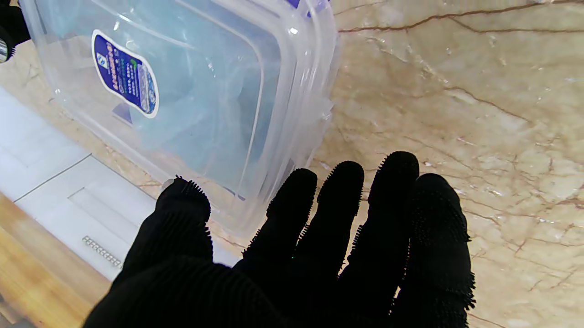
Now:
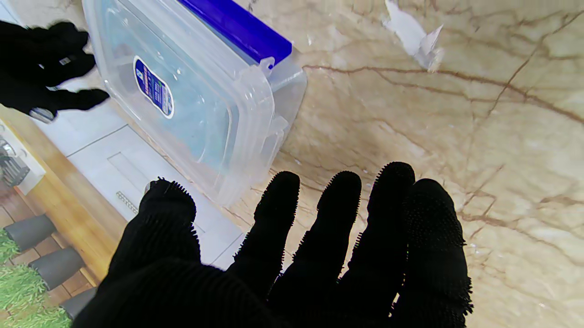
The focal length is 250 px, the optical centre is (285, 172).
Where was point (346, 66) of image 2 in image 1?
[403, 20]
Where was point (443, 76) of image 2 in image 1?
[561, 8]
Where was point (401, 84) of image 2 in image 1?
[492, 32]
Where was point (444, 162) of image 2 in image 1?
[554, 134]
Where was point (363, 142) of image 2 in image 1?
[426, 124]
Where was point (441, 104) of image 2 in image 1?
[556, 50]
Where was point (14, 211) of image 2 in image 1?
out of view
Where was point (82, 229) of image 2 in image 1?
[39, 292]
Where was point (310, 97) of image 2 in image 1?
[345, 75]
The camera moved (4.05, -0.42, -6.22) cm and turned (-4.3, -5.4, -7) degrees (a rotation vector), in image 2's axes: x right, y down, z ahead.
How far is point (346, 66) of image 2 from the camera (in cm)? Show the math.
Match in image 1: (403, 20)
Lens distortion: small
Corrected for the turn = (403, 20) rotated by (4.3, 5.4, 7) degrees = (461, 2)
Disparity in x = 461 - 346 = 115 px
Pixels from centre = 461 - 285 = 176 px
Depth = (focal length * move right - pixels from centre * move ahead) / disparity = (250 * 4.05 - 176 * (-6.22)) / 115 = (1012.5 - (-1094.72)) / 115 = 2107.22 / 115 = 18.3 cm
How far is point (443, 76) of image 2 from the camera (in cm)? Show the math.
Match in image 1: (561, 8)
Lens distortion: too large to triangulate
Estimated depth ~ 14.8 cm
